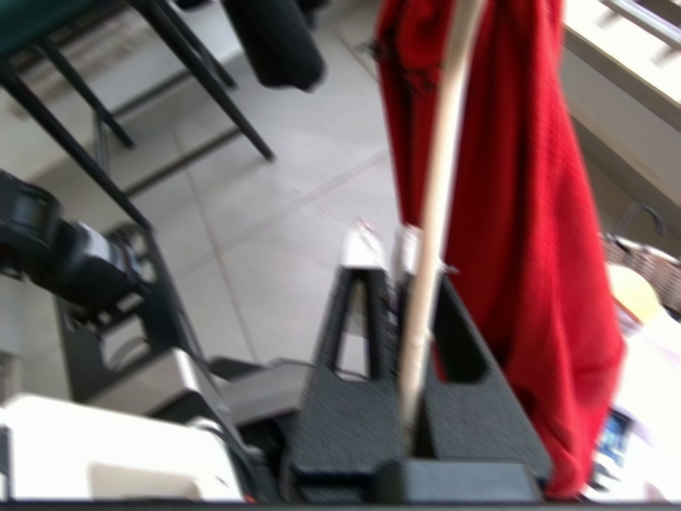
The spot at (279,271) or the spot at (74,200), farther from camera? The spot at (74,200).
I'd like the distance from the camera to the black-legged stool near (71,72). 51.3 inches.
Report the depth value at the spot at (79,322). 23.2 inches.
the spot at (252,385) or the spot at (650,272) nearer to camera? The spot at (650,272).
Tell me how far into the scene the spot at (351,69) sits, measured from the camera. 54.1 inches.
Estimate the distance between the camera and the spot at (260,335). 42.3 inches.
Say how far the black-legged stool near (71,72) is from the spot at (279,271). 33.0 inches.
